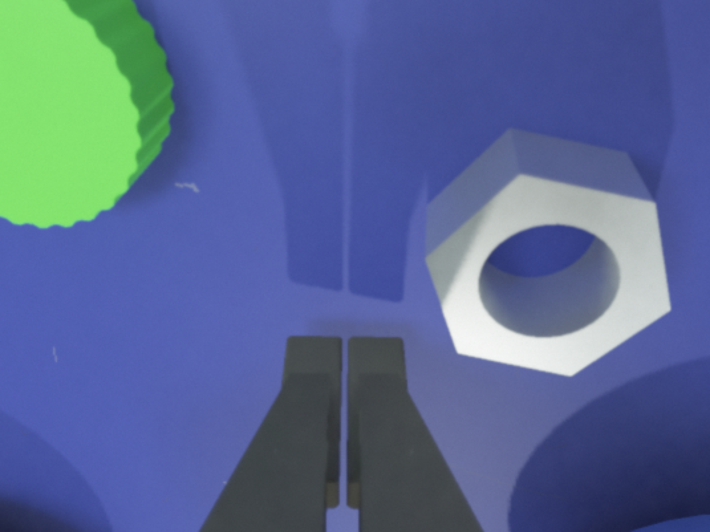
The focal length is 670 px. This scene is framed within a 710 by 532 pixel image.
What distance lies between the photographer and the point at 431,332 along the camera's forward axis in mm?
128

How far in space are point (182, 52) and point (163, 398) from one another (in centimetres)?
7.6

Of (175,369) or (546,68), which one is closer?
(546,68)

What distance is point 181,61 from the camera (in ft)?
0.341

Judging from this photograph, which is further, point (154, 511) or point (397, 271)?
point (154, 511)

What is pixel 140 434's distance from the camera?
0.500ft

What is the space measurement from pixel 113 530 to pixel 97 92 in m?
0.126

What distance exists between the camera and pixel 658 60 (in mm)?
96

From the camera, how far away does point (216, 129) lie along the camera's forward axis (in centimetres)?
11.0

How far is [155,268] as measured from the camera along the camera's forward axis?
126 millimetres

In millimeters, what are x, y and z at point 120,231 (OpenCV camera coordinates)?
(-43, -6, 123)

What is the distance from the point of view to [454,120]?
0.342 ft

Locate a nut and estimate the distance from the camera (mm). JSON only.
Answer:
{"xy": [568, 297], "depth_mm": 110}

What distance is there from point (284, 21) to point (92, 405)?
96mm

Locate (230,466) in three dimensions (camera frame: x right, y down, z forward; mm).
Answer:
(-29, 46, 155)

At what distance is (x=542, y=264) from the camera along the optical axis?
4.60 inches

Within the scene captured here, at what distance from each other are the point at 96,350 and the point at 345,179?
0.220 ft

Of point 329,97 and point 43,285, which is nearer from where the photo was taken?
point 329,97

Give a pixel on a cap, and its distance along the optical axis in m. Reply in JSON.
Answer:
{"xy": [41, 86], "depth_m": 0.093}
